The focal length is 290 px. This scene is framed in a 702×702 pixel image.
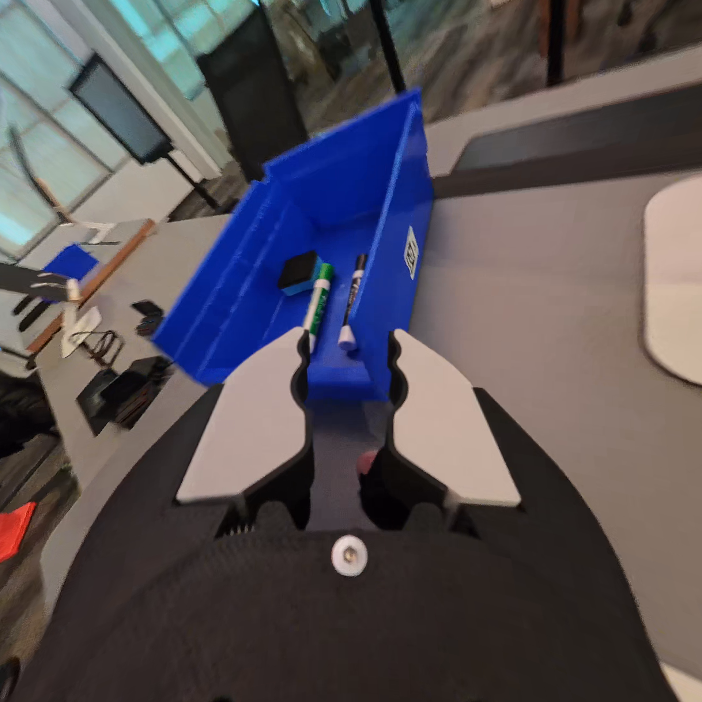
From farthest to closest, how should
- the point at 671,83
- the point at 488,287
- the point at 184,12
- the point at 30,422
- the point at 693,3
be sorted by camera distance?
the point at 184,12 → the point at 693,3 → the point at 30,422 → the point at 671,83 → the point at 488,287

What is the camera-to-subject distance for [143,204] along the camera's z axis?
400.8 cm

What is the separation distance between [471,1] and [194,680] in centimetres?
493.6

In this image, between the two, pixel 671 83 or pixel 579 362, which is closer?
pixel 579 362

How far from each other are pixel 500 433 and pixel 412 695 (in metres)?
0.056

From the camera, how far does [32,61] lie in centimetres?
314.3

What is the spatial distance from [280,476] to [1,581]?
280.3 cm

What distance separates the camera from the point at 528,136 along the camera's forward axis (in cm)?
33.1

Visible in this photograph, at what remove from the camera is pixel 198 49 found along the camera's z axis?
13.482 ft

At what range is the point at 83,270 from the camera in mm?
1352

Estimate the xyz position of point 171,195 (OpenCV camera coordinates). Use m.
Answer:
(-2.569, -2.219, 4.211)

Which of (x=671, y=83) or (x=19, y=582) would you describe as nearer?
(x=671, y=83)

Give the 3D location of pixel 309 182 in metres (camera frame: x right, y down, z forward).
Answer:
(-0.054, -0.218, 0.382)

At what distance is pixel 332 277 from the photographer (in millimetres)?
363

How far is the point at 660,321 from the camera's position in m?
0.178

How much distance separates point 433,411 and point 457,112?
2.629 meters

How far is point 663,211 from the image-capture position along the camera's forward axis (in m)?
0.211

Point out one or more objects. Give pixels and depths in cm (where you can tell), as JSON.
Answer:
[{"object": "worktop", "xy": [532, 323], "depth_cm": 21.8}, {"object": "green marker", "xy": [321, 300], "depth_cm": 32.5}, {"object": "black marker", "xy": [353, 296]}, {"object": "eraser", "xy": [300, 273], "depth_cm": 36.2}]
